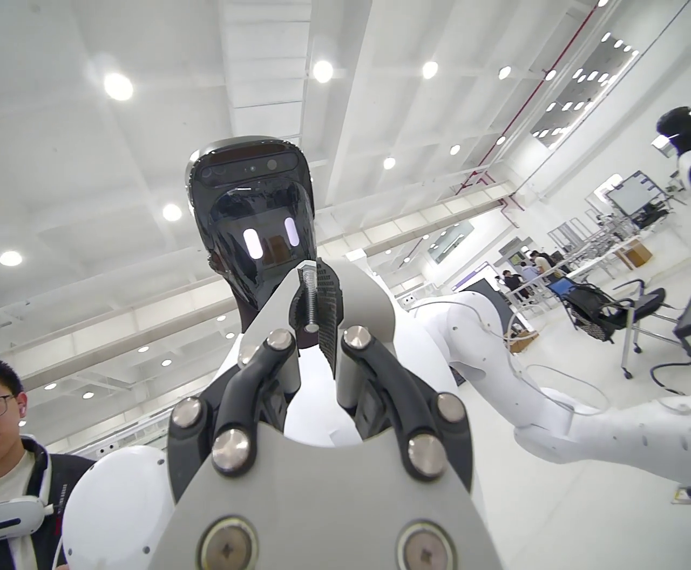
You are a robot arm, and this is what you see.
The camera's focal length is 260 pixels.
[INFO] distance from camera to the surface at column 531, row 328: 3.5 m
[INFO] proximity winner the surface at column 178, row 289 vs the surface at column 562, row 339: The surface at column 562, row 339
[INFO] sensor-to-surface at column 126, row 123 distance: 3.0 m
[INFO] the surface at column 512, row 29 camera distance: 4.1 m
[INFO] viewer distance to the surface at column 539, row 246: 6.2 m
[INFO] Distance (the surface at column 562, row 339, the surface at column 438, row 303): 3.6 m
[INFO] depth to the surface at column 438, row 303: 0.4 m
